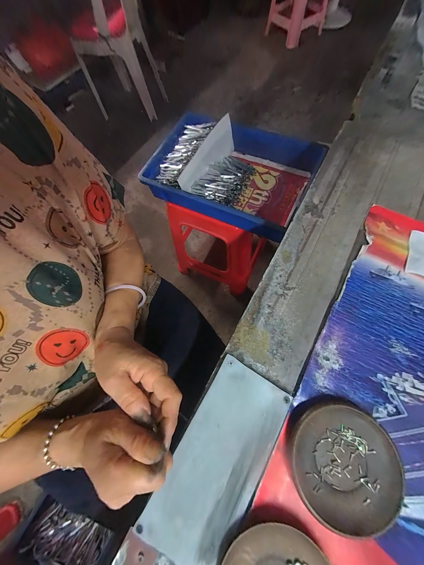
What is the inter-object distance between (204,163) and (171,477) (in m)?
0.632

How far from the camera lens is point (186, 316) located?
40.8 cm

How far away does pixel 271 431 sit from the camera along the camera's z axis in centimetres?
22.7

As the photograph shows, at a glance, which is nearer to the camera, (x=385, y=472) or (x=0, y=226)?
(x=0, y=226)

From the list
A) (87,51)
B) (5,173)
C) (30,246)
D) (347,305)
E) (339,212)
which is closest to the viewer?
(5,173)

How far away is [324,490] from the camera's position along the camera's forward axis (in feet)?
0.675

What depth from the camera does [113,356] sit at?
21.1cm

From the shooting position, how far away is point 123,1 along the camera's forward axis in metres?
1.067

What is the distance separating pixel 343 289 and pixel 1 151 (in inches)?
15.35

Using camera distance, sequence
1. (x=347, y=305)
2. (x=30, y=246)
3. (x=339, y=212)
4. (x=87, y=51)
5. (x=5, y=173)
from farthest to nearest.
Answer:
1. (x=87, y=51)
2. (x=339, y=212)
3. (x=347, y=305)
4. (x=30, y=246)
5. (x=5, y=173)

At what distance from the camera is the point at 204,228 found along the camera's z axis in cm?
59.0

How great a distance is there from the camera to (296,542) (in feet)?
0.637

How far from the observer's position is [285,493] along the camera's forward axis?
8.25 inches

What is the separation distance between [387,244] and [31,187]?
1.484 feet

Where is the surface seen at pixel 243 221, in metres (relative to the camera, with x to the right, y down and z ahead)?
(0.076, -0.149, 0.472)

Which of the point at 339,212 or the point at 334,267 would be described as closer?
the point at 334,267

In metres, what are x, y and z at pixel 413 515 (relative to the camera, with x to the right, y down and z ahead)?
(0.212, 0.244, 0.202)

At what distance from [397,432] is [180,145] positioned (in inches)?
28.29

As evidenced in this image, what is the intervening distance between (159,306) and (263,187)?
447 mm

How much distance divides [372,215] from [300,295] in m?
0.192

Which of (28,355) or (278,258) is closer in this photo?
(28,355)

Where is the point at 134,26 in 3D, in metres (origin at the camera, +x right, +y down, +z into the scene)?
(-0.471, -1.565, 1.175)

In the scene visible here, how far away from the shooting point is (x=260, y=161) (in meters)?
0.603
